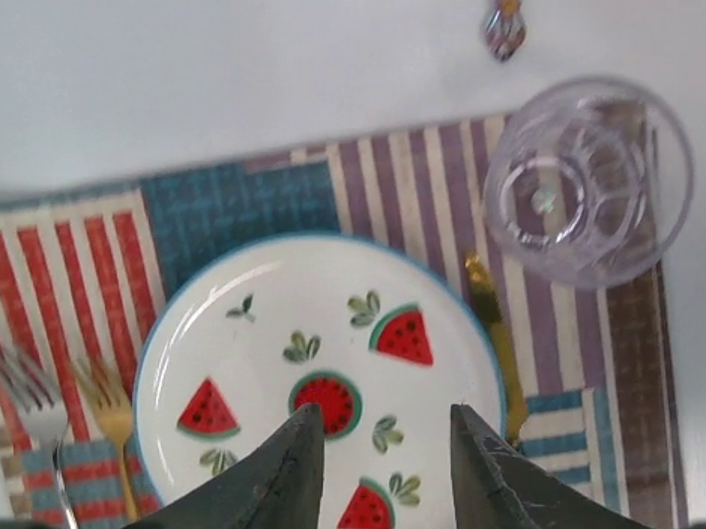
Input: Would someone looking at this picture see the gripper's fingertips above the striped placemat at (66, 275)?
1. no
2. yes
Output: 1.
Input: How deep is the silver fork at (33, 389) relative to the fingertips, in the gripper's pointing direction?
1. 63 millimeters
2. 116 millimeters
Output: 2.
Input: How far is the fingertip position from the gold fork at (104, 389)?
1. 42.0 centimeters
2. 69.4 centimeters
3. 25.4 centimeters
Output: 3.
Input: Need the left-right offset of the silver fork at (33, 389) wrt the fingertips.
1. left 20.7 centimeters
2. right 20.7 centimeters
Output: 1.
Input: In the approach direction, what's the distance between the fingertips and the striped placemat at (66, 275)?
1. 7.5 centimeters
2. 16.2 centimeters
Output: 2.
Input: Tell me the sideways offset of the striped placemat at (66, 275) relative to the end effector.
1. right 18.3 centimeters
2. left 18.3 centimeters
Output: 2.
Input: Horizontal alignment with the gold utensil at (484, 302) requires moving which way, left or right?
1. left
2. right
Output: 2.
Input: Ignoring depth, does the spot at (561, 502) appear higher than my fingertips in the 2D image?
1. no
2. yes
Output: 1.
